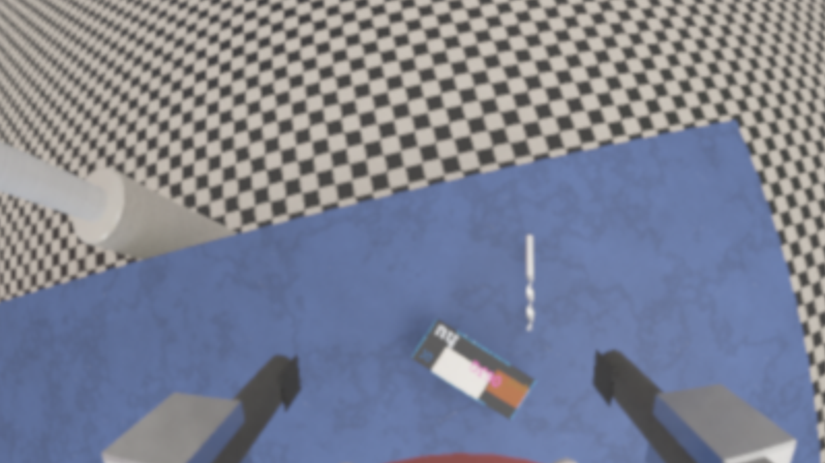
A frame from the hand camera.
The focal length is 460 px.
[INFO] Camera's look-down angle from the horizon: 76°
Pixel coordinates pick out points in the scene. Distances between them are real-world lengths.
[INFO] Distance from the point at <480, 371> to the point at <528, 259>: 112 millimetres
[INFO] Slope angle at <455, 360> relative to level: 0°
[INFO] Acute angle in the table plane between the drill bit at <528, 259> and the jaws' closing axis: 88°
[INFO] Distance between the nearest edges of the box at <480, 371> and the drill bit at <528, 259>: 33 millimetres
